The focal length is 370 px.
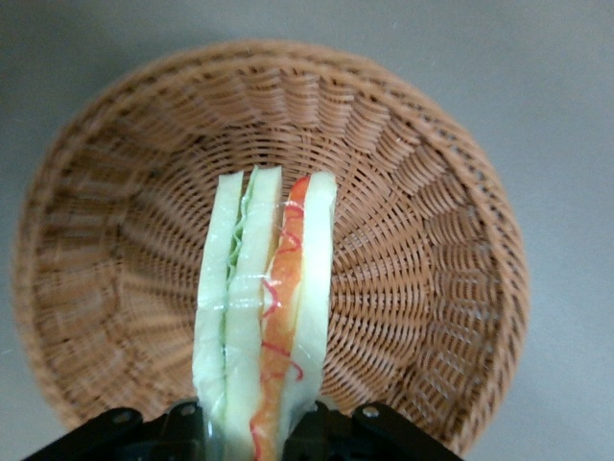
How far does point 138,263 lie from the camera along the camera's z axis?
251 millimetres

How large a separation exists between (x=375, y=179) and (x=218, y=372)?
0.519 feet

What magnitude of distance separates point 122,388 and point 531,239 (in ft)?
0.978

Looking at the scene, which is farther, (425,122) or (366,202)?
(366,202)

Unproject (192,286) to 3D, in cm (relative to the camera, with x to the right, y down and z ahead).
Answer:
(-8.0, 3.5, 25.2)

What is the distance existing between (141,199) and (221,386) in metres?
0.172

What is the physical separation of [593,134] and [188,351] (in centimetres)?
30.6

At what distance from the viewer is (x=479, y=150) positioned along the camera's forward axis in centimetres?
18.6

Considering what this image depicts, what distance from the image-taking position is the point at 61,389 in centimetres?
23.1

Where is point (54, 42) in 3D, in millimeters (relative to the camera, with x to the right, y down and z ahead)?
(-164, -124, 238)

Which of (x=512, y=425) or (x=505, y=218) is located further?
(x=512, y=425)

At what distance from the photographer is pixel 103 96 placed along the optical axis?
0.189 metres

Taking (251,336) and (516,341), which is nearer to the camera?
(251,336)

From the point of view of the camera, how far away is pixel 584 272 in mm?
254

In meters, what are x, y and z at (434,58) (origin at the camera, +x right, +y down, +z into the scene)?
(0.078, -0.111, 0.232)

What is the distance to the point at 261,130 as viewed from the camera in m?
0.229

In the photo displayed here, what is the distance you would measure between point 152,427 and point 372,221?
0.171m

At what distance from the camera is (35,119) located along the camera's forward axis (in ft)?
0.815

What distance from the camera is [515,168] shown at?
243 millimetres

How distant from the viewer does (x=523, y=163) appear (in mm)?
242

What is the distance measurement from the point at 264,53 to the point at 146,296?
0.176 meters

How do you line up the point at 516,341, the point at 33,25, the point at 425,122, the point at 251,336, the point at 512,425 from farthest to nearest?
the point at 512,425, the point at 33,25, the point at 516,341, the point at 425,122, the point at 251,336

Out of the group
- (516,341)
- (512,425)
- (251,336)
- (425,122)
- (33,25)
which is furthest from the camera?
(512,425)
